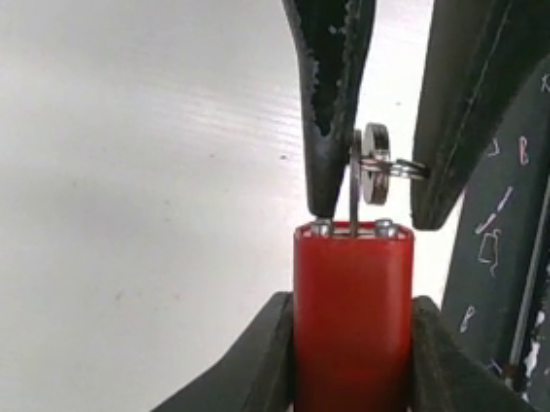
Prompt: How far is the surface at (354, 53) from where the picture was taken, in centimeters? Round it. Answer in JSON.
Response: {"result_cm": 10}

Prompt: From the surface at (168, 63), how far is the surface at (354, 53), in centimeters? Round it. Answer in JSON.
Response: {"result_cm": 21}

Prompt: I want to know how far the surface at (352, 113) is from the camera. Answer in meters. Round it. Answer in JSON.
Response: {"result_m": 0.11}

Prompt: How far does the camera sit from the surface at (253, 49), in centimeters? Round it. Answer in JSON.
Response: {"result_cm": 31}

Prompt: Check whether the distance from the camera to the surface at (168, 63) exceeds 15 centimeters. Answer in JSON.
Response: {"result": true}

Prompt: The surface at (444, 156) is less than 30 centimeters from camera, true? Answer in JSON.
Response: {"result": true}

